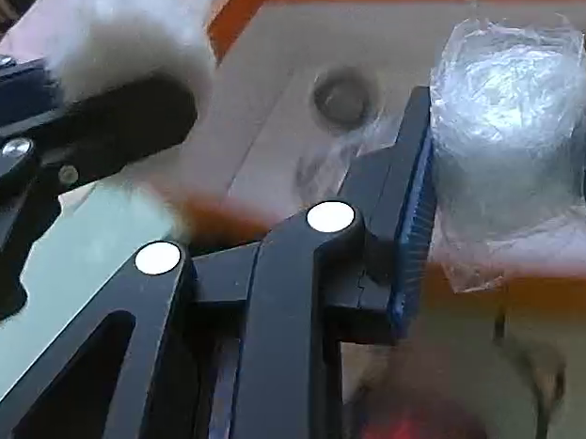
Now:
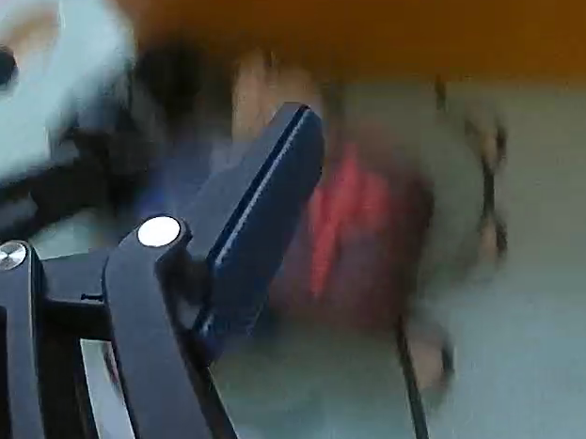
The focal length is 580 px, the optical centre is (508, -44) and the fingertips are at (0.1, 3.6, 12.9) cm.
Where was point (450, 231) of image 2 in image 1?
out of view
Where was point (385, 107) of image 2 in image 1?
[442, 327]
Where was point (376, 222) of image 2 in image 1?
out of view
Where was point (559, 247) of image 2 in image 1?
out of view
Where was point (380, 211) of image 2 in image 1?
out of view
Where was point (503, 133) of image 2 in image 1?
[562, 373]
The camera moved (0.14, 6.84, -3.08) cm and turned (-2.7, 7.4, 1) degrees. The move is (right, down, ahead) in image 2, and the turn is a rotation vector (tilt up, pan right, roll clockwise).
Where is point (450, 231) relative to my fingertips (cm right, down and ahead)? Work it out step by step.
Match in image 1: out of view, so can't triangulate
Depth by eye ≈ 16.6 cm
Right of the camera ≈ -1.8 cm
Down from the camera ≈ 8.6 cm
From the fingertips = (right, down, depth) - fingertips = (-1.8, 8.6, 16.6) - (0.1, 3.6, 12.9) = (-1.9, 5.0, 3.7) cm
Would closing now pinch that exact spot? no
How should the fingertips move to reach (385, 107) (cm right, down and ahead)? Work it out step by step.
Match in image 1: (442, 327)
Lens distortion: too large to triangulate
Depth by eye ≈ 20.9 cm
Right of the camera ≈ -4.6 cm
Down from the camera ≈ 5.7 cm
From the fingertips = (right, down, depth) - fingertips = (-4.6, 5.7, 20.9) - (0.1, 3.6, 12.9) = (-4.7, 2.1, 8.0) cm
Would closing now pinch that exact spot? no
